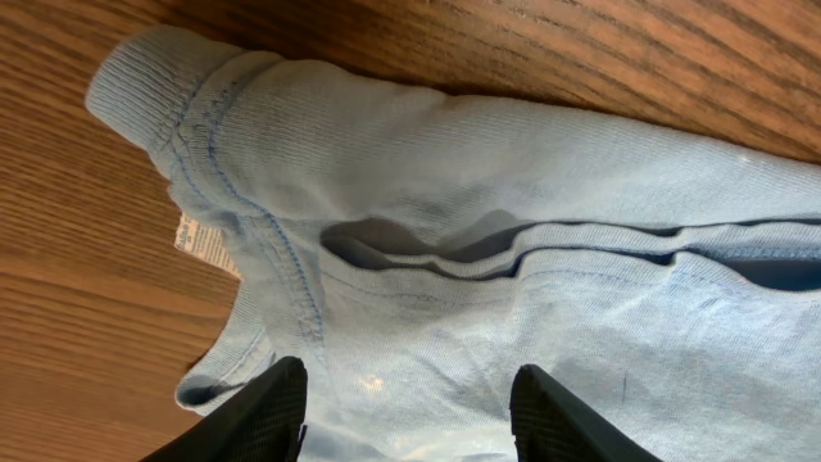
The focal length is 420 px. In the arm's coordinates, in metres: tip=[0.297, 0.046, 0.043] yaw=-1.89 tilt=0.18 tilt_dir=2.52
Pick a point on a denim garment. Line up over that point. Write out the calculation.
Denim garment: pixel (475, 235)
Where the gripper would land: (416, 264)
Gap right in the image ≈ 0.017 m
Gap up in the image ≈ 0.010 m
Image right, in the arm's axes = (cos(yaw), sin(yaw)) = (cos(-1.89), sin(-1.89)) = (-0.314, -0.949)
Image up, in the arm's axes = (-sin(yaw), cos(yaw)) = (0.949, -0.314)
Move = gap right × image right + gap up × image up = 0.017 × (-0.314, -0.949) + 0.010 × (0.949, -0.314) = (0.004, -0.019) m
Goal = tip + move = (0.297, 0.046) + (0.004, -0.019) = (0.301, 0.027) m
Length of the move = √(0.004² + (-0.019)²) = 0.019 m
Lined up already (within 0.02 m)? 0.019 < 0.02, so yes
